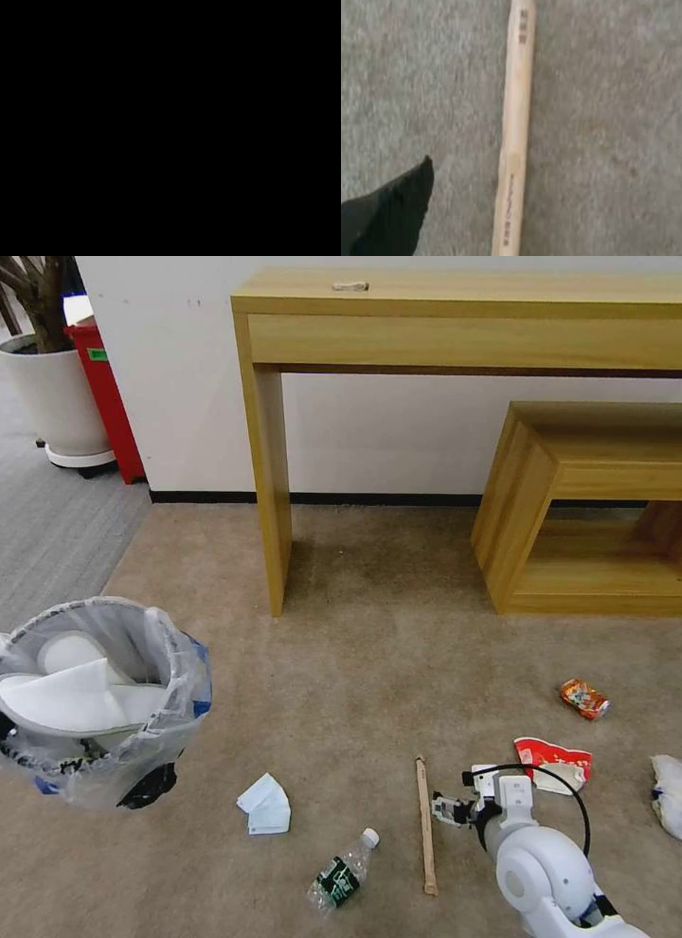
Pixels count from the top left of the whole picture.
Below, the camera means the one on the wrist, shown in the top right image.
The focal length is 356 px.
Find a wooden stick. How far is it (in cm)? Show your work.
Position in the image: (512, 204)
Opposite edges: (497, 177), (525, 179)
Span in the image = sqrt((525 - 497)**2 + (179 - 177)**2) = 28 px
Physical span ~ 1.9 cm
Distance = focal length * physical span / span in the image = 356 * 1.9 / 28 = 24.2 cm
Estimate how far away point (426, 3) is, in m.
0.269
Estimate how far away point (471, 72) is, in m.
0.261
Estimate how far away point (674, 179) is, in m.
0.249
